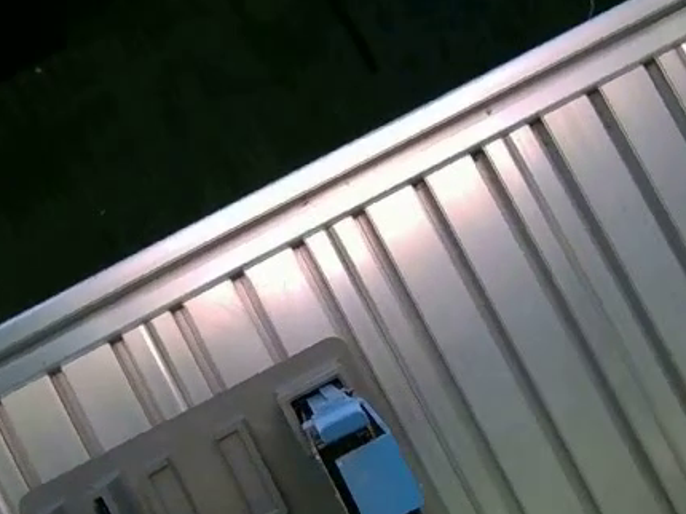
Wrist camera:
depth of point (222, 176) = 46.6 in.
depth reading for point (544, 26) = 51.2 in.
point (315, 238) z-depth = 14.7 in.
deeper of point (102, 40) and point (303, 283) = Point (102, 40).
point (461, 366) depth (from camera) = 14.6 in.
